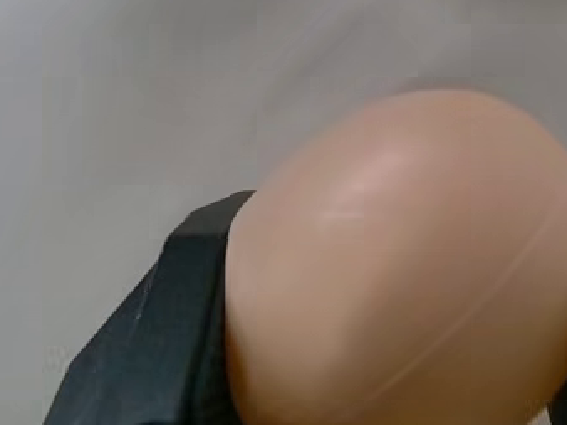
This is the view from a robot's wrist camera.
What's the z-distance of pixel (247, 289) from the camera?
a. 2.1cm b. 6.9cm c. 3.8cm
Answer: b.
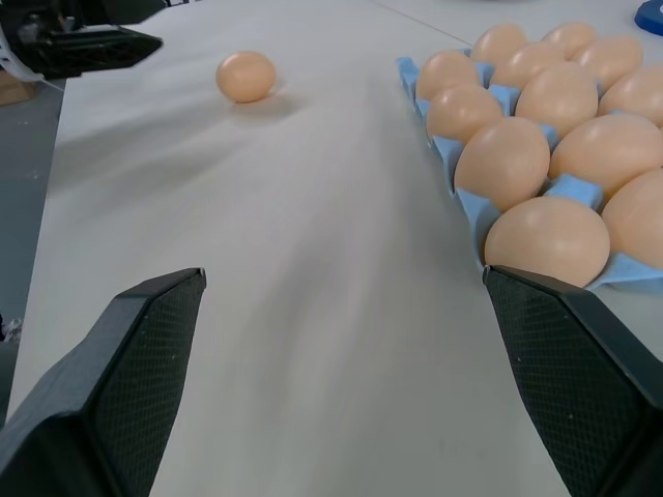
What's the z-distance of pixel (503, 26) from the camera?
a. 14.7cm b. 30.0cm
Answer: b.
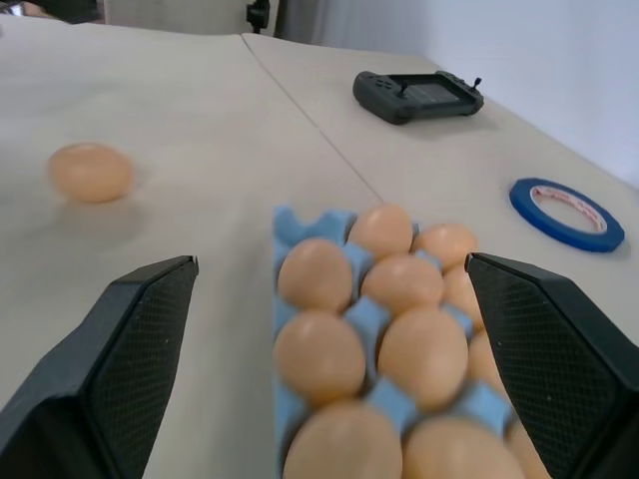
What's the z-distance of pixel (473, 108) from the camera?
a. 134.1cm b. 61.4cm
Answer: b.
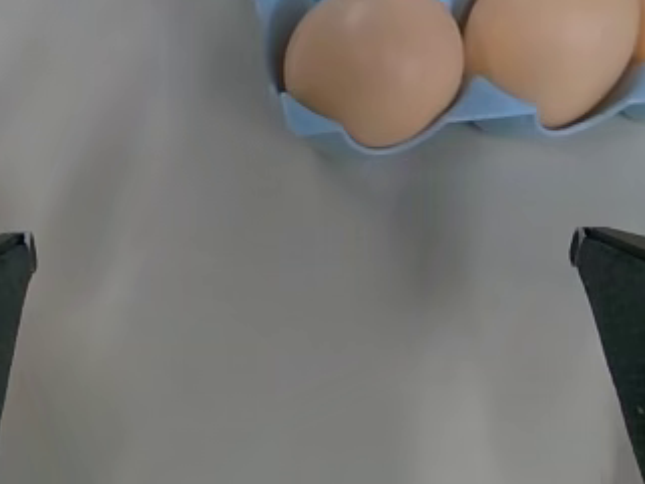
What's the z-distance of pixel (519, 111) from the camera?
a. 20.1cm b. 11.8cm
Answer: a.
